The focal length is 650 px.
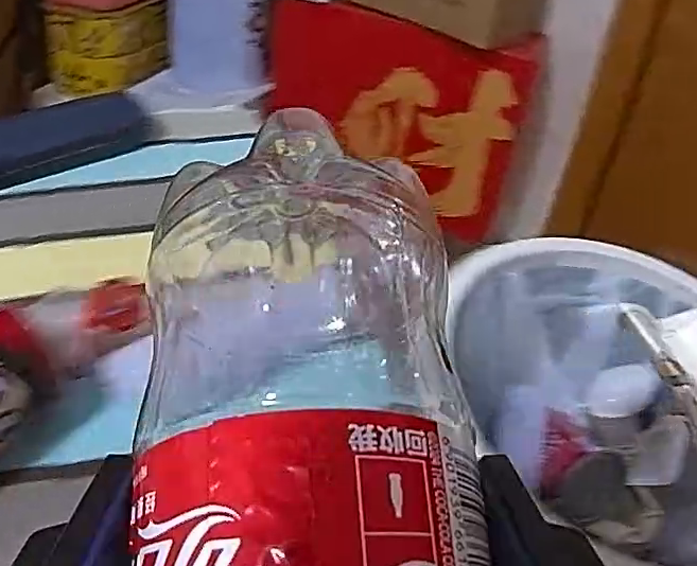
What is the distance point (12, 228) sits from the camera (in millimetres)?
334

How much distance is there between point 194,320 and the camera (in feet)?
0.343

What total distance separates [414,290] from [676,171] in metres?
0.952

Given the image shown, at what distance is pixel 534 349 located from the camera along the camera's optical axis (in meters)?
0.419

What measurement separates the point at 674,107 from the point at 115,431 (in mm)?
902

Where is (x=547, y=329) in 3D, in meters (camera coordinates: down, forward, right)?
(0.030, 0.416, 0.132)

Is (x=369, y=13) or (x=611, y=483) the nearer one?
(x=611, y=483)

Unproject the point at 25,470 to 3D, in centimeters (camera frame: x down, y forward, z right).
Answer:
(7.2, 22.2, -12.4)

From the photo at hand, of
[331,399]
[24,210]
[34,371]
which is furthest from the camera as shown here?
[24,210]

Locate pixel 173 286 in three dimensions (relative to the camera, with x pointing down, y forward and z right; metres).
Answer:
(0.001, 0.111, -0.030)

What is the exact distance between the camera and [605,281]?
39.9cm

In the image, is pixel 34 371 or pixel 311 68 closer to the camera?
pixel 34 371

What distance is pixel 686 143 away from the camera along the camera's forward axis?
876mm

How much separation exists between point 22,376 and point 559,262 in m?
0.310

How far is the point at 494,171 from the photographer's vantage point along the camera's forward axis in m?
0.924

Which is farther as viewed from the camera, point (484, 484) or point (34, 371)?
point (34, 371)

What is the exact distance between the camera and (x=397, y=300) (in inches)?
4.23

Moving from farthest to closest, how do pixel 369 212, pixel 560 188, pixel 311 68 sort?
pixel 560 188 > pixel 311 68 > pixel 369 212

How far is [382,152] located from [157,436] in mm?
915

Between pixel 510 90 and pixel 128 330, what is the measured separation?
0.722m

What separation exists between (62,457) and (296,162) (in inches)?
6.81

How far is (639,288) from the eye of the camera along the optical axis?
0.395 metres

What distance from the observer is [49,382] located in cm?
22.2
